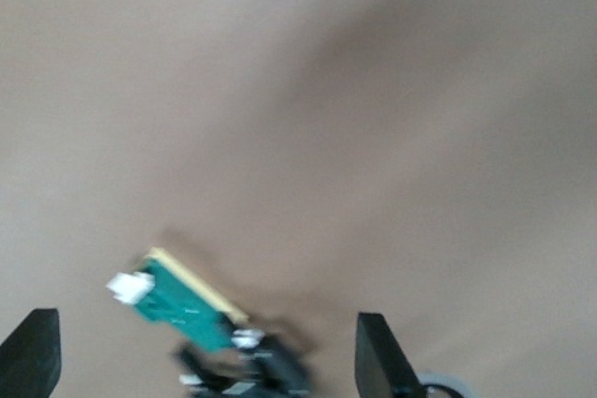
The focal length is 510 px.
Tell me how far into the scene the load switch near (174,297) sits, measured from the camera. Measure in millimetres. 481 mm
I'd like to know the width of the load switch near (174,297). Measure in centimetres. 5.3 cm
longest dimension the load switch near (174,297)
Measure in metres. 0.121 m
